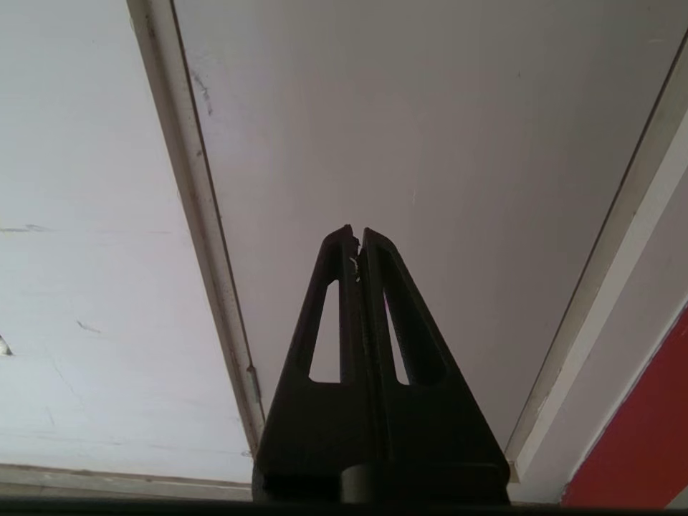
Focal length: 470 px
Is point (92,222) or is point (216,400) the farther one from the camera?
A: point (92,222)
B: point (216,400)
B: point (216,400)
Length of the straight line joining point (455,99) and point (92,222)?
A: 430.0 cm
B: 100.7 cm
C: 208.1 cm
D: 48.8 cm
D: 48.8 cm
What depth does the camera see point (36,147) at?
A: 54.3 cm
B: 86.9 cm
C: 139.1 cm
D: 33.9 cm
A: 54.3 cm
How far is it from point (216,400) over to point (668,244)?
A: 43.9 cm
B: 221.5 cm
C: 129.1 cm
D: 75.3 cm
D: 75.3 cm
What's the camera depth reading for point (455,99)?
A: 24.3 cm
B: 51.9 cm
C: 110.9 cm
B: 51.9 cm
